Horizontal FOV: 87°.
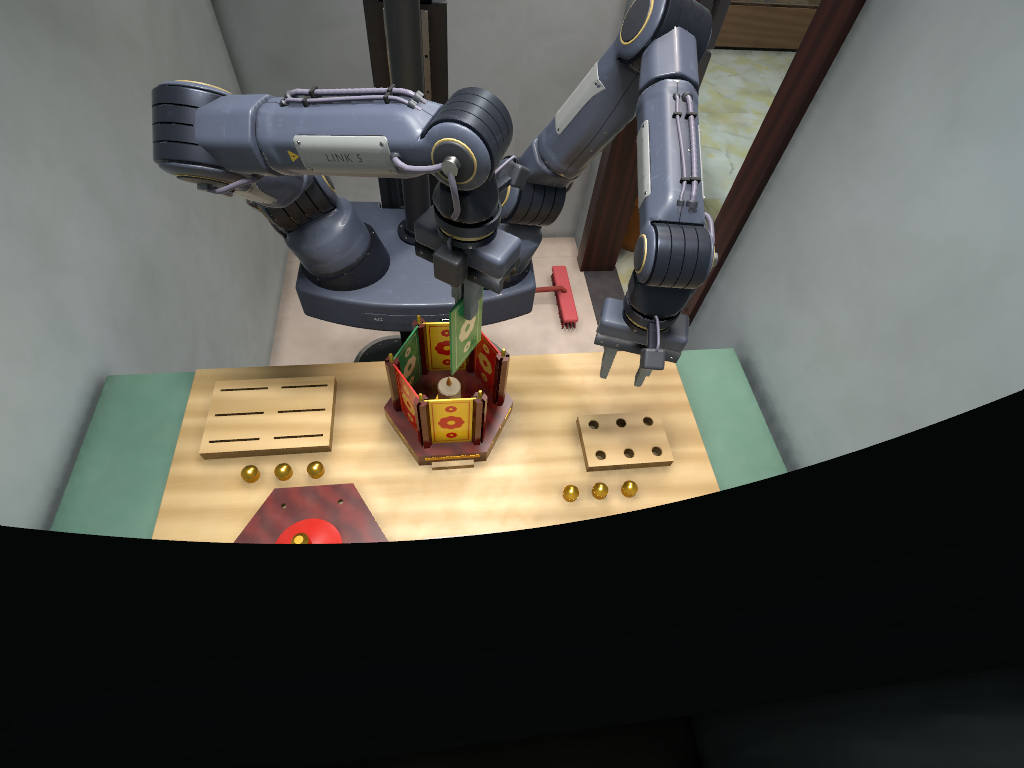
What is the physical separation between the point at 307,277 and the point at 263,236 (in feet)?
3.529

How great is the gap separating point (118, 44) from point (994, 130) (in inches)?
57.29

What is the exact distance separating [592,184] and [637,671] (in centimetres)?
221.3

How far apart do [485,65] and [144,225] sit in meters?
1.183

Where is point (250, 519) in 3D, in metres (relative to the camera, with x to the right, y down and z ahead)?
(-0.401, 0.208, 0.820)

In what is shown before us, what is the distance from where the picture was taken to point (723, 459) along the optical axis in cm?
96.0

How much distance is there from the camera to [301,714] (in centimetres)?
7.1

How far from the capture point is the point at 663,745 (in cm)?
135.2

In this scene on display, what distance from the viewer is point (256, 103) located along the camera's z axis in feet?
1.707

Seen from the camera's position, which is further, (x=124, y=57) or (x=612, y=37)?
(x=612, y=37)

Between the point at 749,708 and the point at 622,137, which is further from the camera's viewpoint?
the point at 622,137

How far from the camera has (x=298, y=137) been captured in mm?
504

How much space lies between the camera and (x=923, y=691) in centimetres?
69.1

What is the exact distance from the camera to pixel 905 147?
0.712m

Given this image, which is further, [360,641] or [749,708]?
[749,708]

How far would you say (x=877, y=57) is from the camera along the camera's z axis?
74.9 cm

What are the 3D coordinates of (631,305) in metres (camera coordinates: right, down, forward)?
(0.146, -0.096, 0.655)

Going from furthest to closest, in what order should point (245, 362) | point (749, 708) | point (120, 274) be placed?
point (245, 362) > point (749, 708) > point (120, 274)

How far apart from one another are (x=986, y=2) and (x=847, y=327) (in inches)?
16.16

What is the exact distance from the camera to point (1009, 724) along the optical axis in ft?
1.920

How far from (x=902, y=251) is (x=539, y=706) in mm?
835

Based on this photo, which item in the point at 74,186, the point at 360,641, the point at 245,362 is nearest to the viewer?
the point at 360,641

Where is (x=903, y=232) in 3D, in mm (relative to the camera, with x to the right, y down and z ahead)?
(528, -204, 721)
